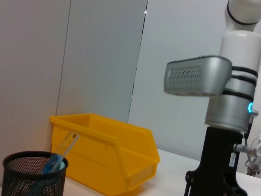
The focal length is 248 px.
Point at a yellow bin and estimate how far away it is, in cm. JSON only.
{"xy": [106, 151], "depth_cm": 46.4}
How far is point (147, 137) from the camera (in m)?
0.56
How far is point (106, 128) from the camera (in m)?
0.61
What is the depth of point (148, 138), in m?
0.55
